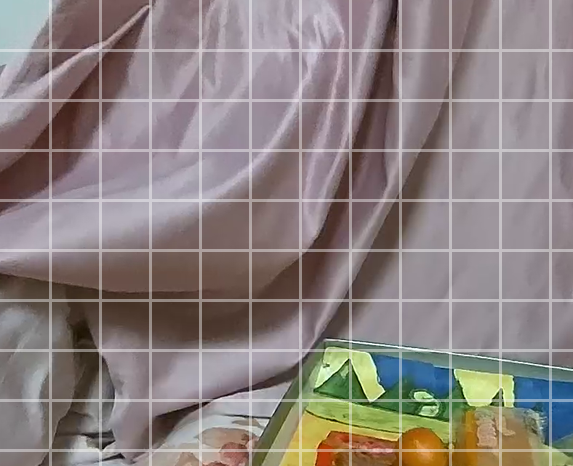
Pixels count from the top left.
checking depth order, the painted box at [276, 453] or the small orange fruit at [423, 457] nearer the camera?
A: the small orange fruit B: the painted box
A: the small orange fruit
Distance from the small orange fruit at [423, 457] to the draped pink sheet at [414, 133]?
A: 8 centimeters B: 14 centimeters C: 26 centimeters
C: 26 centimeters
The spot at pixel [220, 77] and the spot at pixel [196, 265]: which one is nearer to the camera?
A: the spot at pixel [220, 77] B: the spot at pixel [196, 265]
B: the spot at pixel [196, 265]
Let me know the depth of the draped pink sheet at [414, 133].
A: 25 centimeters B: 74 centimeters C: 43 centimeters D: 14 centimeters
C: 43 centimeters
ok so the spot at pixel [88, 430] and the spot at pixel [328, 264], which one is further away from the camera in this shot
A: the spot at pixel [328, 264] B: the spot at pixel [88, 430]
A: the spot at pixel [328, 264]
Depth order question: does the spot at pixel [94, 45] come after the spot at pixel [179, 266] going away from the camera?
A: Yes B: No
A: Yes
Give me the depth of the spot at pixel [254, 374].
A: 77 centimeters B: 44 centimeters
B: 44 centimeters
